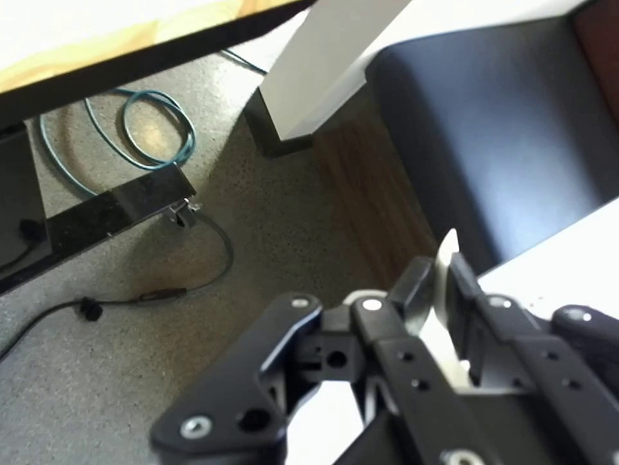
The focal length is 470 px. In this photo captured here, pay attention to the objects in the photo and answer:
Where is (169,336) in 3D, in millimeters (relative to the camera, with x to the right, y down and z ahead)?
(-270, 203, 945)

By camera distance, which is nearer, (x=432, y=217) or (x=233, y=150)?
(x=432, y=217)

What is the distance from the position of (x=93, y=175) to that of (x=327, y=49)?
0.513 meters

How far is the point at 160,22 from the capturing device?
30.0 cm

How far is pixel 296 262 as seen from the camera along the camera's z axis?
3.557 feet

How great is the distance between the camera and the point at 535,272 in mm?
360

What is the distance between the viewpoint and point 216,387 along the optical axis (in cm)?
9.5

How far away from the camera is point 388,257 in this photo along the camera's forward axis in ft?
3.307

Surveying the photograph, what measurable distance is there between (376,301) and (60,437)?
900mm

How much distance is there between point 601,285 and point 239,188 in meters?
0.810

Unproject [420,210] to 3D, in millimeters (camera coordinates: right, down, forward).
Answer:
(197, -39, 831)

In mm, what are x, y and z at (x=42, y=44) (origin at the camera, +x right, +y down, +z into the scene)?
(-146, -104, 273)

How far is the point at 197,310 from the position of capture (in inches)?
38.42

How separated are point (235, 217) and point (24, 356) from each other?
45.5cm

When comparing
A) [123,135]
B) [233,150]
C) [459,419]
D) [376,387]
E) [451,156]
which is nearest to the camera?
[459,419]

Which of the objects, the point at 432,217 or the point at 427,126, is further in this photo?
the point at 432,217

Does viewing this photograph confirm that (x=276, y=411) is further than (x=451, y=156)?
No

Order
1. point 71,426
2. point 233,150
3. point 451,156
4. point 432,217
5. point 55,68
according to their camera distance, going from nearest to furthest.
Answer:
point 55,68
point 451,156
point 432,217
point 71,426
point 233,150

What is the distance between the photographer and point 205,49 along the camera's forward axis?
1.102ft

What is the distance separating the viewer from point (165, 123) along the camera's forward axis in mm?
1039

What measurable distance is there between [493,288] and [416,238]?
0.542 m

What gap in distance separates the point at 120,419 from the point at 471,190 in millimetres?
732

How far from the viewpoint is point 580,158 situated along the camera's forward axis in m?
0.846
